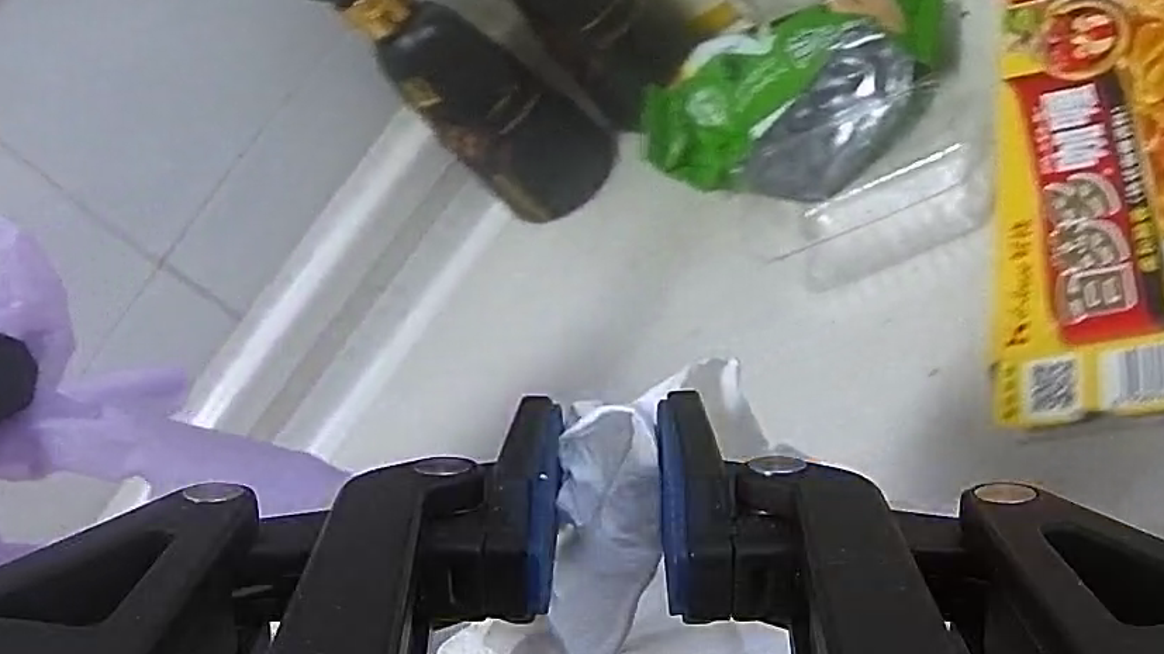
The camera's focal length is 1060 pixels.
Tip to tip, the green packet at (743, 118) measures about 4.5 in.
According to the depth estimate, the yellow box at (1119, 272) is 10.1 in from the camera.
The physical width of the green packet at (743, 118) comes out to 2.5 in.
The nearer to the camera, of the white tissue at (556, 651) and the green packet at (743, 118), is the white tissue.
